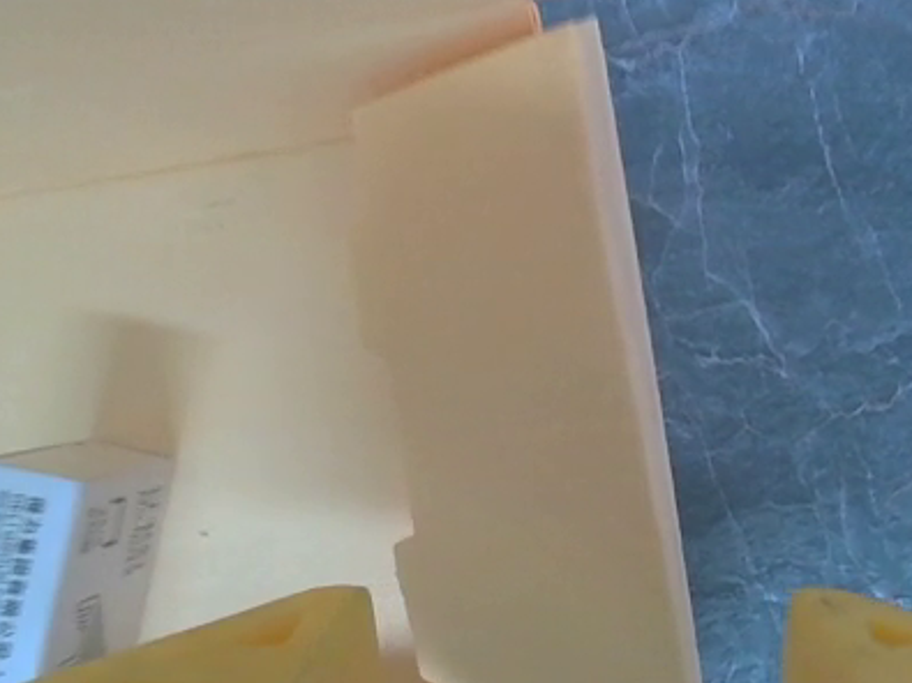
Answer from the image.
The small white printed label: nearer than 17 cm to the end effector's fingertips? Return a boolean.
True

